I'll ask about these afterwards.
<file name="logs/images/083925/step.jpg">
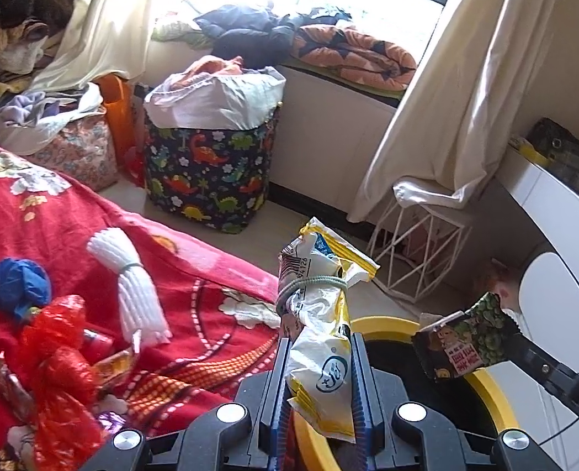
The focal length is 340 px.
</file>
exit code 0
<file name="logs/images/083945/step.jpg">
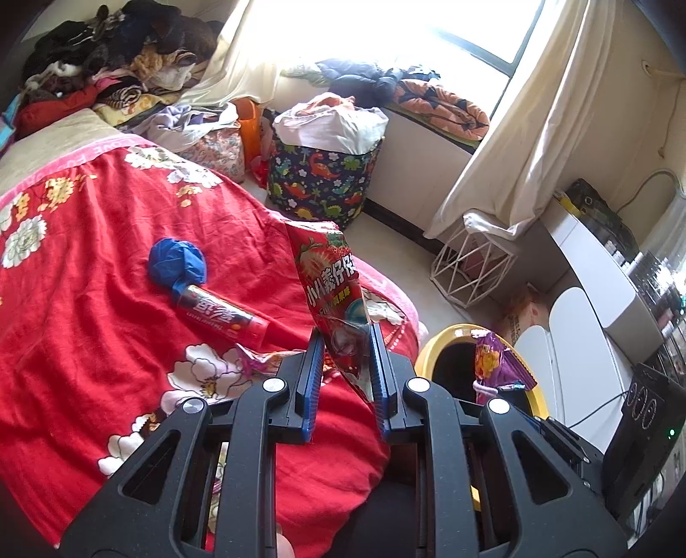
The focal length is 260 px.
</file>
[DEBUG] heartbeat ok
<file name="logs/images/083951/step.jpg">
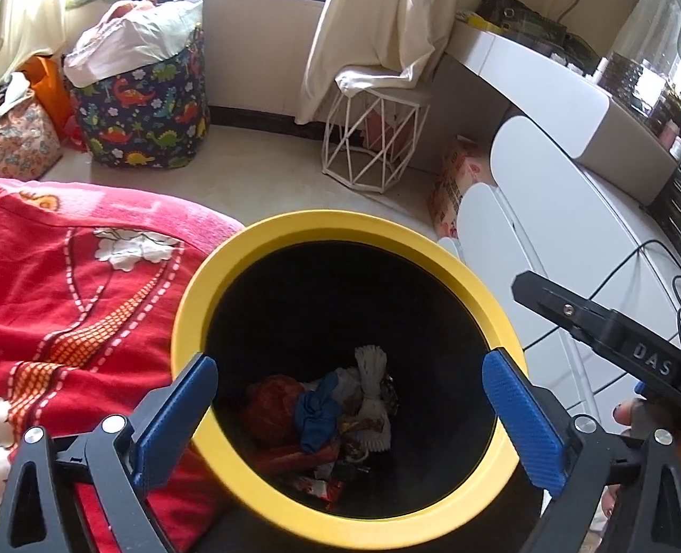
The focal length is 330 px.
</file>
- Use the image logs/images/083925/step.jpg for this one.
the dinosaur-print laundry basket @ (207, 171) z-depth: 46.2 inches
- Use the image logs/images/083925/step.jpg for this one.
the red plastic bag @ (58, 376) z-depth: 7.0 inches
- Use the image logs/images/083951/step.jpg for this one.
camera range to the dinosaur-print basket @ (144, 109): 32.2 inches
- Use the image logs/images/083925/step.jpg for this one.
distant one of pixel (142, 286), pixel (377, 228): pixel (377, 228)
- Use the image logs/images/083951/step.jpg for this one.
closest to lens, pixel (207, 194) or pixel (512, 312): pixel (512, 312)
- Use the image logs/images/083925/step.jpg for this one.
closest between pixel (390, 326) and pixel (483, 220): pixel (390, 326)
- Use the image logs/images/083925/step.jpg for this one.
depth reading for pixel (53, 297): 11.1 inches
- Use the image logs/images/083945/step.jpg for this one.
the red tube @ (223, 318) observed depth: 9.0 inches
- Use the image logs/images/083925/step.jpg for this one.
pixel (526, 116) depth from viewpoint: 44.1 inches
